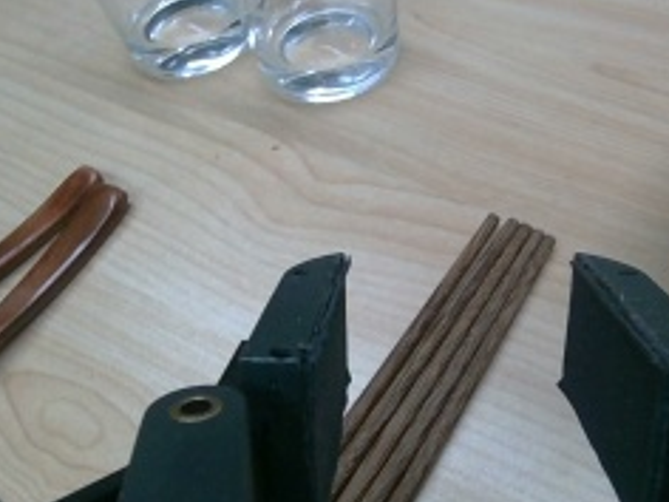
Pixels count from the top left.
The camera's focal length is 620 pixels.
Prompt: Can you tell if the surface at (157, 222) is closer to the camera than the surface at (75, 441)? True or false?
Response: false

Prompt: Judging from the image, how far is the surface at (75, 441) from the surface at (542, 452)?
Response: approx. 14.1 cm

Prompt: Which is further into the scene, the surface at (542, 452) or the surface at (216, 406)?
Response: the surface at (542, 452)

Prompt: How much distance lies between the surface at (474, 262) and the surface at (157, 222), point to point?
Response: approx. 12.3 cm

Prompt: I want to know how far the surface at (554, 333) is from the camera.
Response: approx. 18.7 cm

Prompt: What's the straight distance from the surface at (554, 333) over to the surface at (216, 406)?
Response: approx. 14.2 cm

